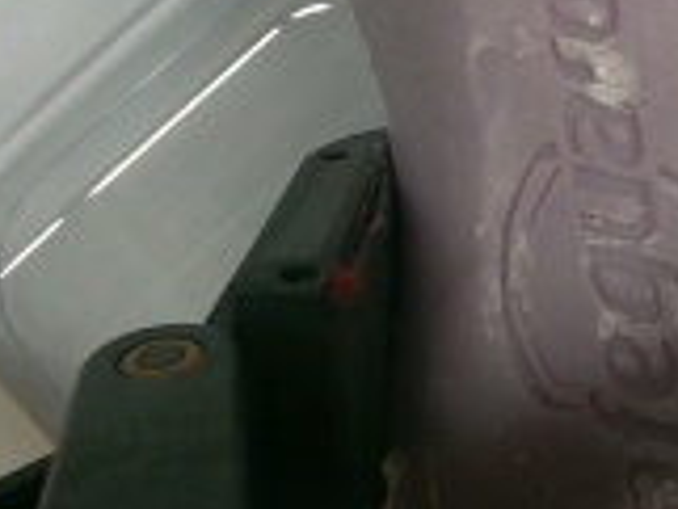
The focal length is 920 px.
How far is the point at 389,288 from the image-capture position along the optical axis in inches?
3.36

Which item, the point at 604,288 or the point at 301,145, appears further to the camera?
the point at 301,145

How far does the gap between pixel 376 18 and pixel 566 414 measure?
0.038m

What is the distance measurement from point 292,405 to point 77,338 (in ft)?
0.318

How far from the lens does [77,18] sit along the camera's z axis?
0.154 meters

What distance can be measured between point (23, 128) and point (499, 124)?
10.7 cm

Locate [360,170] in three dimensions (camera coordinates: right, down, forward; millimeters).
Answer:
(2, -8, 90)

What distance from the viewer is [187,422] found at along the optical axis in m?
0.066

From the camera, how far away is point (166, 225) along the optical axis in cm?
15.7

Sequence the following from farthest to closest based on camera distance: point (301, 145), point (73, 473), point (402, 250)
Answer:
1. point (301, 145)
2. point (402, 250)
3. point (73, 473)

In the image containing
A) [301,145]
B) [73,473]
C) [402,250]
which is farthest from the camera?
[301,145]

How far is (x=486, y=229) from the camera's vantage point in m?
0.075

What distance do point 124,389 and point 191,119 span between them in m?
0.089

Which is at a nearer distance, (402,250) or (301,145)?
(402,250)

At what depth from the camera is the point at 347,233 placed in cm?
7.9

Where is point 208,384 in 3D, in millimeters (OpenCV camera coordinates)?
(-9, 9, 70)

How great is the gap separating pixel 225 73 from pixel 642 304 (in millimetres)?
95

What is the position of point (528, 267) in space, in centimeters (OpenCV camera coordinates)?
(1.6, 0.1, 7.4)

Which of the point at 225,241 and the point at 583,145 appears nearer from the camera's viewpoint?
the point at 583,145

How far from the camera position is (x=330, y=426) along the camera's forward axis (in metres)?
0.074

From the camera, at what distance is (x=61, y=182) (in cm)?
15.9

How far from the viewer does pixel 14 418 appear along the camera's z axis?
0.509 feet
